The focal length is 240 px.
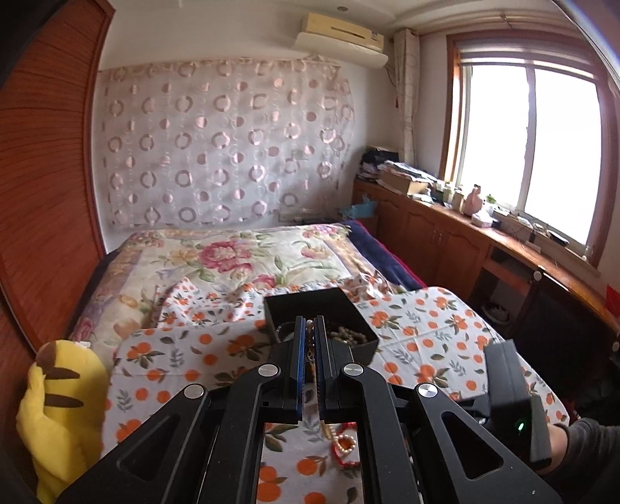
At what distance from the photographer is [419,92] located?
5.462ft

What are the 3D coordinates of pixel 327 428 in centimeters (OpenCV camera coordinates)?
(2.1, 19.1, 22.9)

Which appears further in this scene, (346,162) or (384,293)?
(346,162)

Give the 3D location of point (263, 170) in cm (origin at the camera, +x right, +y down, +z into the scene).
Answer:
(-40.5, -81.4, 194.5)

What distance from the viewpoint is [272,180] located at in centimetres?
201.7

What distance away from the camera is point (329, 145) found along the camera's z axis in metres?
2.010

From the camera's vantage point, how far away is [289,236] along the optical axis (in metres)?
1.357

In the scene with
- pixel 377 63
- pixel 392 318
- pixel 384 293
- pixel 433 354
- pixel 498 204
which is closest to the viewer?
pixel 433 354

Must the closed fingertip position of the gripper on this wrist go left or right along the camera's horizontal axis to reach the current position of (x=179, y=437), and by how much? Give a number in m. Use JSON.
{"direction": "left", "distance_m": 0.036}

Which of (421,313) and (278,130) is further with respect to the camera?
(278,130)

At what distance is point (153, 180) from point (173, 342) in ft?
6.167

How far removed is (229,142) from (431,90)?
1.885 m

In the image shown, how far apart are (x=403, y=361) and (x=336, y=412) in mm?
308

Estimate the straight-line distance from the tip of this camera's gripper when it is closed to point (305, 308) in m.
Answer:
0.252

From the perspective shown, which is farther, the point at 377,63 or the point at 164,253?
the point at 377,63

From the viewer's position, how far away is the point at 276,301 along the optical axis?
1.177 feet

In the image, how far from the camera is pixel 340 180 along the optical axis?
2.219 metres

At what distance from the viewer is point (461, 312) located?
434 millimetres

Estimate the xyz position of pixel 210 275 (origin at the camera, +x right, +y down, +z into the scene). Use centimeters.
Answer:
(-42.8, 4.9, 96.5)

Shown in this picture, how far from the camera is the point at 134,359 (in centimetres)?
26.6

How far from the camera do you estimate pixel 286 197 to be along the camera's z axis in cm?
213.8

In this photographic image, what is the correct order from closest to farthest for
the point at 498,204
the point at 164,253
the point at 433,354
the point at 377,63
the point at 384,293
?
the point at 433,354 < the point at 384,293 < the point at 164,253 < the point at 498,204 < the point at 377,63

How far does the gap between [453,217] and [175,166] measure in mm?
2122

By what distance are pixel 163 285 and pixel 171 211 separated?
4.145 feet

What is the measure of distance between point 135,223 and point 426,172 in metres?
2.665

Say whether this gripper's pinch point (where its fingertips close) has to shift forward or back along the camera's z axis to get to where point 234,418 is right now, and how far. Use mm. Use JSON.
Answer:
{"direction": "back", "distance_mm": 75}

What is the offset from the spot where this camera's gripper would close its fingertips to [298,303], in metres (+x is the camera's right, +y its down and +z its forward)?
(-0.017, 0.028, 0.243)
